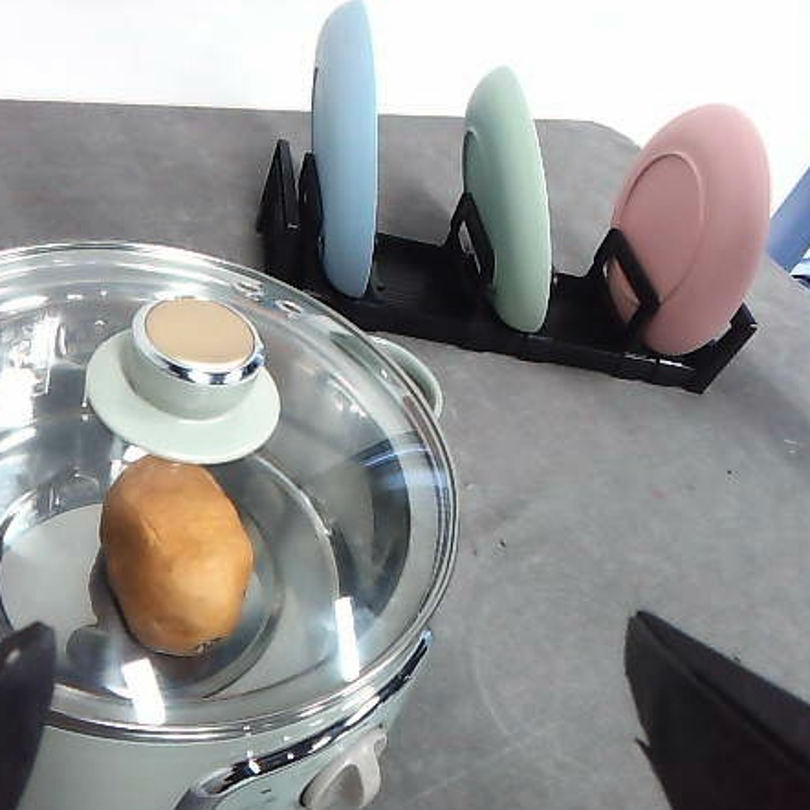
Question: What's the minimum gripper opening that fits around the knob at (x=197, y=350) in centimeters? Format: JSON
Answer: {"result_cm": 6.7}

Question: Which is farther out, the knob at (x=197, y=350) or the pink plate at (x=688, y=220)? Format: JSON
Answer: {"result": "pink plate"}

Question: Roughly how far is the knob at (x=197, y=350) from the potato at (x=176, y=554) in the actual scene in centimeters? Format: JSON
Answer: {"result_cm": 9.6}

